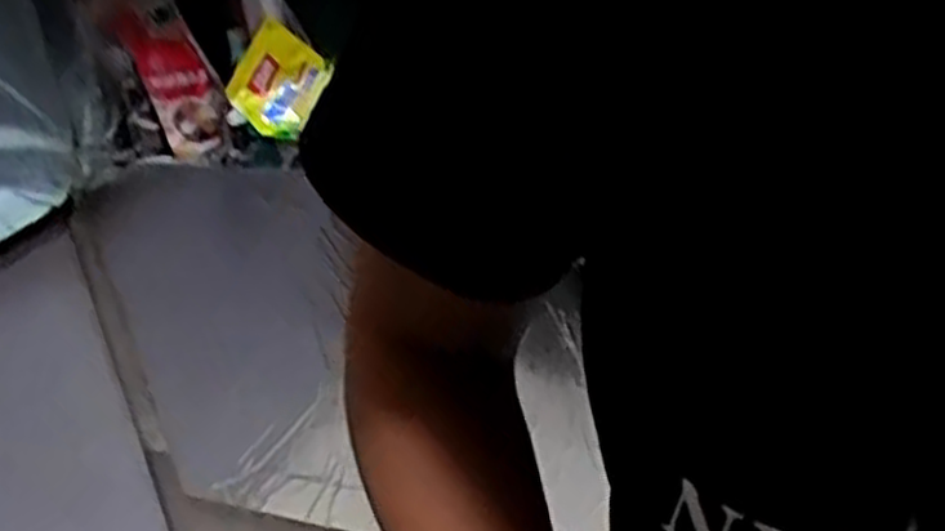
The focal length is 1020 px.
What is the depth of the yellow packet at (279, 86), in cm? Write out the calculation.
Edges: (301, 38), (253, 127)
Real size ≈ 13.0 cm
Apparent size = √((301 - 253)² + (127 - 38)²) = 101 px
Depth = focal length · real size / apparent size = 1020 · 13.0 / 101 = 131.3 cm
